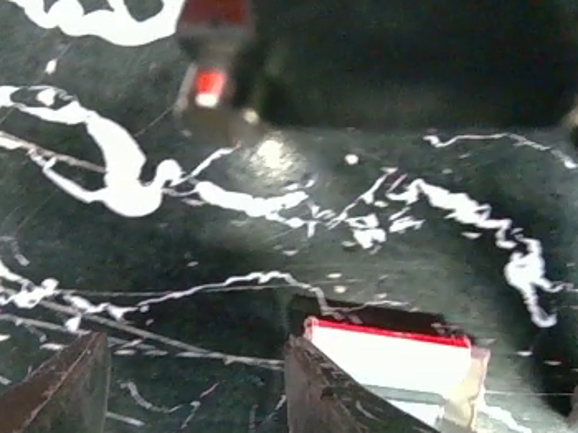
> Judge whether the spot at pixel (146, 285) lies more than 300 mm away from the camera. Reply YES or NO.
NO
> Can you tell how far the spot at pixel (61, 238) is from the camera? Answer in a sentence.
In camera coordinates, the spot at pixel (61, 238) has a depth of 151 mm.
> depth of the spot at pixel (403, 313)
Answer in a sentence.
The spot at pixel (403, 313) is at a depth of 165 mm.
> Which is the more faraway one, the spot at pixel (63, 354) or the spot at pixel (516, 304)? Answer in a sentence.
In terms of distance to the camera, between the spot at pixel (63, 354) and the spot at pixel (516, 304) the larger belongs to the spot at pixel (516, 304).
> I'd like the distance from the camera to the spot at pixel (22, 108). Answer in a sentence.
The spot at pixel (22, 108) appears at a camera distance of 146 mm.
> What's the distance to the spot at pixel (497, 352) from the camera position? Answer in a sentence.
The distance between the lens and the spot at pixel (497, 352) is 170 mm.
